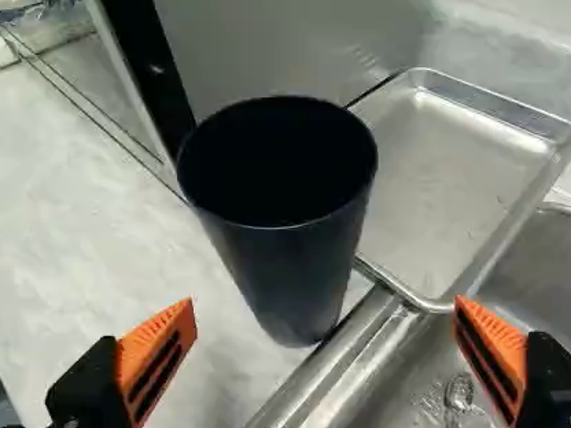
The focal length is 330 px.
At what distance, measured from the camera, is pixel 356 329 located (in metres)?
0.252

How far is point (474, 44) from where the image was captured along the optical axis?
0.413 m

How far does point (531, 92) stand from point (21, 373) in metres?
0.599

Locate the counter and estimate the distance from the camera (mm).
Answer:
(21,192), 386 mm

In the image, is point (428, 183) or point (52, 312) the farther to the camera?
point (428, 183)

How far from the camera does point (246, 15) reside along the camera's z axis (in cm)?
24.6

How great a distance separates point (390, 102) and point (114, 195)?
0.355 metres

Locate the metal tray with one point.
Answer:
(452, 163)

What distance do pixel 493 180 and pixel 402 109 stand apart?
0.159 metres

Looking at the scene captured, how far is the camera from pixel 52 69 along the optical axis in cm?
54.4

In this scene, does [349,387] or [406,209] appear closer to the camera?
[349,387]

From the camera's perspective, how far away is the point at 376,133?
1.340ft

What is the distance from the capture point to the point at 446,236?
0.978 feet

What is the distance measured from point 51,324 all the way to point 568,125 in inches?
22.25

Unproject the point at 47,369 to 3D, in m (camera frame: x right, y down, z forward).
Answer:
(-0.181, 0.120, 0.261)

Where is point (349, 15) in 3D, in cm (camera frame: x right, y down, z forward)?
(6.3, -19.3, 32.2)

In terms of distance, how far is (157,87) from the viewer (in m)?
0.229

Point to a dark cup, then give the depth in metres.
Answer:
(288, 246), 0.127 metres

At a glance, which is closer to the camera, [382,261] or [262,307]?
[262,307]

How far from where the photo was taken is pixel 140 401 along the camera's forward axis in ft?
0.429
